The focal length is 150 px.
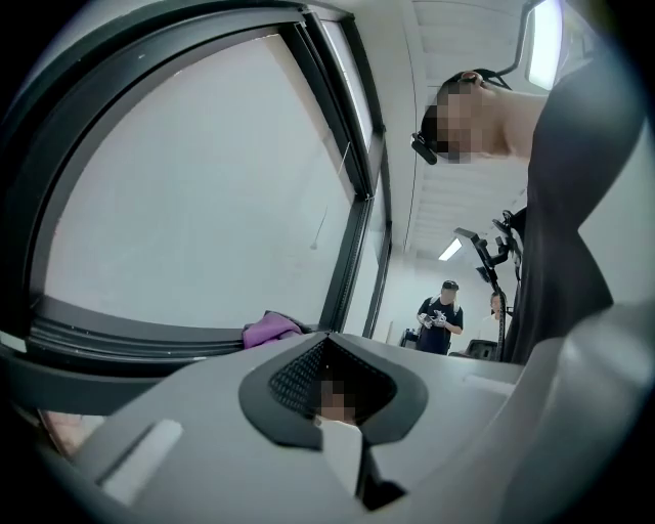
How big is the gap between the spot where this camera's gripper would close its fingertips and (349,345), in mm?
24

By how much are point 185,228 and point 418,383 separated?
352 millimetres

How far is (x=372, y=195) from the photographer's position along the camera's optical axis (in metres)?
0.892

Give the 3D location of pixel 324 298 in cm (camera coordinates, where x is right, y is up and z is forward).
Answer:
(-1.2, -18.7, 78.8)

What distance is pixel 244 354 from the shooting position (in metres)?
0.072

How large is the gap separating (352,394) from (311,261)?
1.801ft

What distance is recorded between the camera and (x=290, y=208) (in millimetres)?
445

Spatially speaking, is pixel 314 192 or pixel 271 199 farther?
pixel 314 192

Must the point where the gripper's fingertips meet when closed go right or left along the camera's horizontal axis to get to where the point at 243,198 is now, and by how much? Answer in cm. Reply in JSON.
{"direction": "left", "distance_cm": 19.4}

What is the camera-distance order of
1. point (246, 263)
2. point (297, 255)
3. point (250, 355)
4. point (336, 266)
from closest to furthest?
point (250, 355)
point (246, 263)
point (297, 255)
point (336, 266)

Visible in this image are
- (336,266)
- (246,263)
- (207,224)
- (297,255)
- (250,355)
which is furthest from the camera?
(336,266)

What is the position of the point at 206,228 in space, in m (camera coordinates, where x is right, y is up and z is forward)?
(-0.233, 0.065, 0.250)

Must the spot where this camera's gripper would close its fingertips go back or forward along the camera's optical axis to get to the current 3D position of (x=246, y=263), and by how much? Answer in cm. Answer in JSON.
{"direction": "forward", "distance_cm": 23.9}

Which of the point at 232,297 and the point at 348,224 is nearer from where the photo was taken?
the point at 232,297

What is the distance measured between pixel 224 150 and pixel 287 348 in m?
0.354

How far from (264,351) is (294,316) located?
1.696ft

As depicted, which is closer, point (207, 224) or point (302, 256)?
point (207, 224)

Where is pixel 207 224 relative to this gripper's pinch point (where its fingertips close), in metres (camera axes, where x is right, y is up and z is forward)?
(-0.239, 0.126, 0.140)

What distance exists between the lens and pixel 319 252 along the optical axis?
0.655 m

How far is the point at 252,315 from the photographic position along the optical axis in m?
0.385

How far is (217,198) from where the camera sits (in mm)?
252

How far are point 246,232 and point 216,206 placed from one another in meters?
0.092

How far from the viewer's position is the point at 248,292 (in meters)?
0.366

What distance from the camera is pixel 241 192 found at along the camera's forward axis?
29.5 centimetres

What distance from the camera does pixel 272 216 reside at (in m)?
0.394

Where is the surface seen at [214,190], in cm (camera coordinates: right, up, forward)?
(-21.6, 13.7, 24.2)

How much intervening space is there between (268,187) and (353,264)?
0.579m
